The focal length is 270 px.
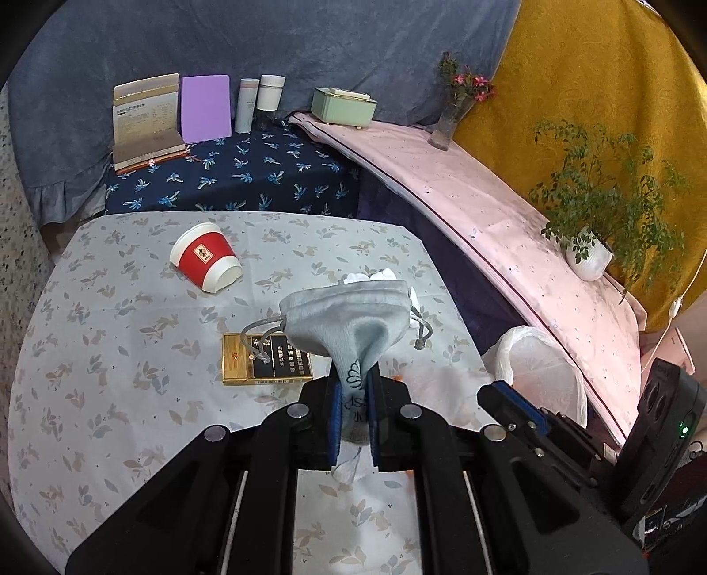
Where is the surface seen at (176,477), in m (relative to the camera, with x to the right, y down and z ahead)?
(-0.046, 0.049, 0.045)

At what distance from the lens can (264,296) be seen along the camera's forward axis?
0.329 m

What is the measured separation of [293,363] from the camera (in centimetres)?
27.0

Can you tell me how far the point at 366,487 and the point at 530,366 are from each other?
1.411ft

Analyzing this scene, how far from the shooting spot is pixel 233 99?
667 millimetres

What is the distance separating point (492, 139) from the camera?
953mm

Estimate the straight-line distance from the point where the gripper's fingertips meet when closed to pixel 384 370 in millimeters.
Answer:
189

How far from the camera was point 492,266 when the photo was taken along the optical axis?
489 millimetres

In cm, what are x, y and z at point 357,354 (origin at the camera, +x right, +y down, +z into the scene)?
(0.1, 2.6, 10.2)

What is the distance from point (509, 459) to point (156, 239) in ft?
1.519

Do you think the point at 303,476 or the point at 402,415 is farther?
the point at 303,476

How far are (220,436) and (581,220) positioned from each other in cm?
86.9

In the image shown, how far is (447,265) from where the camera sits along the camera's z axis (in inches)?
28.64

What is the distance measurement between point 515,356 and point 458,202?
0.398 m

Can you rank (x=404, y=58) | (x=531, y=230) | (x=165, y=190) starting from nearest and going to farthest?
(x=165, y=190) → (x=531, y=230) → (x=404, y=58)

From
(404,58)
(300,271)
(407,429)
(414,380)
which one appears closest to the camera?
(407,429)

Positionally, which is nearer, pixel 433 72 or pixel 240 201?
pixel 240 201

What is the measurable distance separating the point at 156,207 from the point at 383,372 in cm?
51.7

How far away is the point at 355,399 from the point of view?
0.099 metres

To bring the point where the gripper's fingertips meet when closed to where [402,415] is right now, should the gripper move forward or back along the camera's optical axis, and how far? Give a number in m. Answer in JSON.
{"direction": "back", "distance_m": 0.056}

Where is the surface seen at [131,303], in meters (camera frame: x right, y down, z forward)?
(-0.282, 0.020, 0.257)

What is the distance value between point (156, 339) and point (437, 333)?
361 mm

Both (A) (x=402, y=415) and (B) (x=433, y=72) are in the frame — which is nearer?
(A) (x=402, y=415)

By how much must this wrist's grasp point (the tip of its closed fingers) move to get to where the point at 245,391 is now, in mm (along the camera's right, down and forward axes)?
(-109, 69, 113)

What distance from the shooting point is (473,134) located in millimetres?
1009

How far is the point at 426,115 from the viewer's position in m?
1.076

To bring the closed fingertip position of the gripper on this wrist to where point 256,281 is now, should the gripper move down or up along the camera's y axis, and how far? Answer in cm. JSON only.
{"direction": "up", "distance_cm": 4.3}
